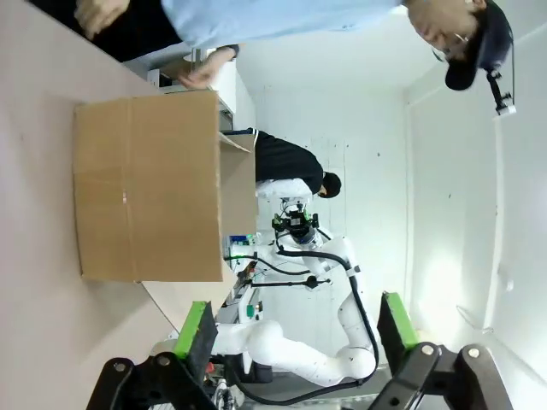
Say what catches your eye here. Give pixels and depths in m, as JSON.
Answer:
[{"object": "box", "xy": [149, 188], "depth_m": 0.376}]

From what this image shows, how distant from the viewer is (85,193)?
379 mm

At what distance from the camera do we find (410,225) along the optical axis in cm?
298.7

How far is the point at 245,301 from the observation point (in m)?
2.173

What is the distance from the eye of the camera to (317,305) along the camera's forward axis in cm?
321.9

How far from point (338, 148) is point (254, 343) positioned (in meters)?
2.413

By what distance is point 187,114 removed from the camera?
0.363 metres

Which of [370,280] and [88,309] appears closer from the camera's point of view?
[88,309]

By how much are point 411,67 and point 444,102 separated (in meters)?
0.424

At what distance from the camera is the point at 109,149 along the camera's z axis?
1.210 feet

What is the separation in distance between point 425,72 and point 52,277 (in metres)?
2.835

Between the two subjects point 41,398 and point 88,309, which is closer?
point 41,398

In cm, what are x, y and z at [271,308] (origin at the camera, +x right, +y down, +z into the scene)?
(-9.2, 97.2, 329.1)

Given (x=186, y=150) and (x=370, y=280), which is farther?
(x=370, y=280)

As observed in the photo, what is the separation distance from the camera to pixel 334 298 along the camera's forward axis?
10.431 feet

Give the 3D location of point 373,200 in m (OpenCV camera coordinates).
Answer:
(0.941, -0.202, 3.012)

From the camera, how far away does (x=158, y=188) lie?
1.233 ft

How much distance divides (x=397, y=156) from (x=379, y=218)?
2.135 ft
